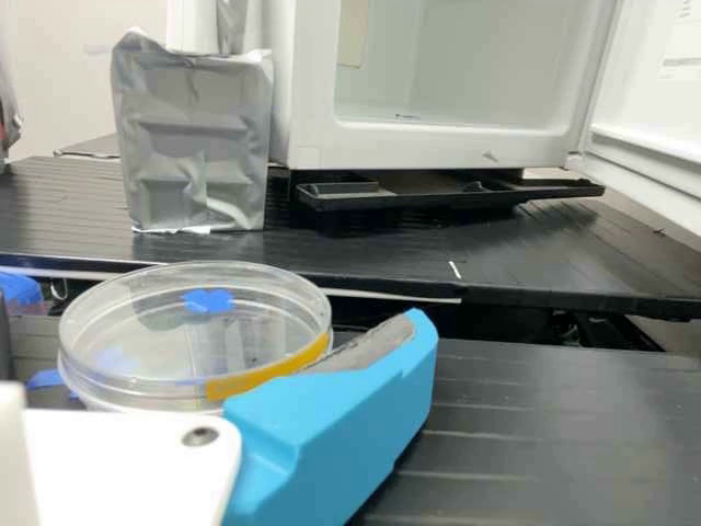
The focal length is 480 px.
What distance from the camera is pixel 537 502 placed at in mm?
131

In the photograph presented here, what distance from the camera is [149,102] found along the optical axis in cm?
29.5

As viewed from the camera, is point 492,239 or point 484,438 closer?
point 484,438

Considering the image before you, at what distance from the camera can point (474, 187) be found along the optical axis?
419 millimetres

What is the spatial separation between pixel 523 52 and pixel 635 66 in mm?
153

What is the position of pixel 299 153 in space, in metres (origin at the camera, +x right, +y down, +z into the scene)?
(-0.040, -0.079, 0.346)

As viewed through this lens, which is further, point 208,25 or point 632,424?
point 208,25

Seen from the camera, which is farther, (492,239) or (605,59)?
(605,59)

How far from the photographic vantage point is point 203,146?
31.3 centimetres

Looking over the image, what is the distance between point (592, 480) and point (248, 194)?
0.26 meters

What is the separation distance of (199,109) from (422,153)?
18.2cm

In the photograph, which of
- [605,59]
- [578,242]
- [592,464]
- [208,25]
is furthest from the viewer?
[605,59]

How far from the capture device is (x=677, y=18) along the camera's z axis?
0.34m

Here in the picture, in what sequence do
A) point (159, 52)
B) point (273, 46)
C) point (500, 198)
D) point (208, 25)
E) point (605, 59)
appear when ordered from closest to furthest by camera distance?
1. point (159, 52)
2. point (208, 25)
3. point (273, 46)
4. point (500, 198)
5. point (605, 59)

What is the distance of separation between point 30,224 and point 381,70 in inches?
18.86

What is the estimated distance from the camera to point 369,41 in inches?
24.84

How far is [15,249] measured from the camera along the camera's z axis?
0.923 ft

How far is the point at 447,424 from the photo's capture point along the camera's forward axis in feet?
0.51

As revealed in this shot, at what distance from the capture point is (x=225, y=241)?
318mm

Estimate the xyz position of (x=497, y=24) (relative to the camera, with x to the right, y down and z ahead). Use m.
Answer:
(0.161, -0.269, 0.544)

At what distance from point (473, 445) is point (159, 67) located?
27.2 centimetres

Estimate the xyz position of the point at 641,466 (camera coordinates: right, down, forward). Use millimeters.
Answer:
(87, 62, 147)

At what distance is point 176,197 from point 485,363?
0.23 m
